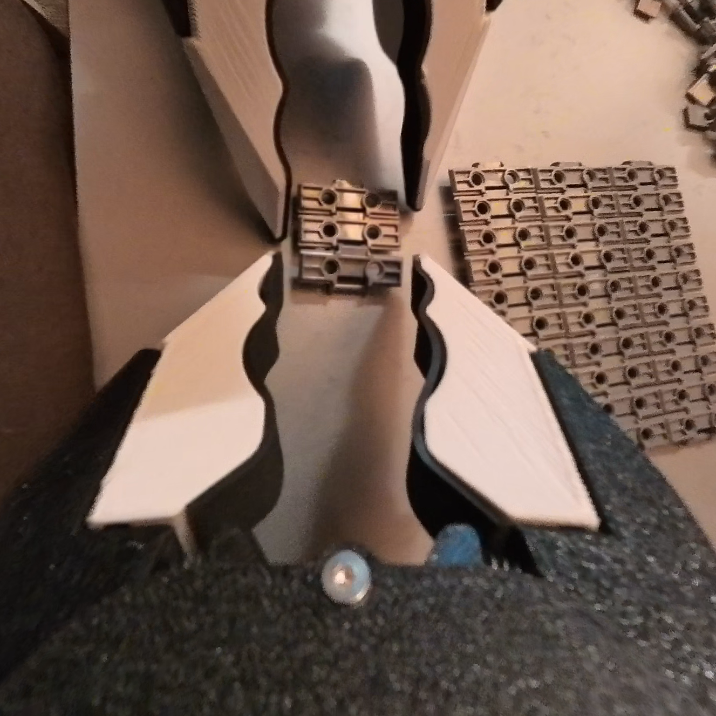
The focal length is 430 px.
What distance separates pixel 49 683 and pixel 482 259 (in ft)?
0.517

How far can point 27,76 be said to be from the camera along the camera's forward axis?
0.127 meters

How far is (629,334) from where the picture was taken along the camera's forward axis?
0.179m

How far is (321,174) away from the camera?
0.157 metres

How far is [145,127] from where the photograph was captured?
141 millimetres

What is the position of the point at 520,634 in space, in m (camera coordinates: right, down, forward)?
(0.018, 0.029, 0.052)

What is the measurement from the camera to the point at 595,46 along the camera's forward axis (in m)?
0.191

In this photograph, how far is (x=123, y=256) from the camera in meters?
0.139

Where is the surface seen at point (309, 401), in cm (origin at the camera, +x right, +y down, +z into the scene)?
(-1.7, 1.3, 15.4)

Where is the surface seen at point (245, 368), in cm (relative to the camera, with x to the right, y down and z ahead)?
(-2.3, 0.1, 9.0)

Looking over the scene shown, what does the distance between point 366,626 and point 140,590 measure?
0.027 m

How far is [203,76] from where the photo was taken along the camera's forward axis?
10.5cm

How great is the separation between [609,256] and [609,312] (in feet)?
0.078

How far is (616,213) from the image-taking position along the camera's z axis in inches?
7.18

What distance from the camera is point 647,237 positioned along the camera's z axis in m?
0.184
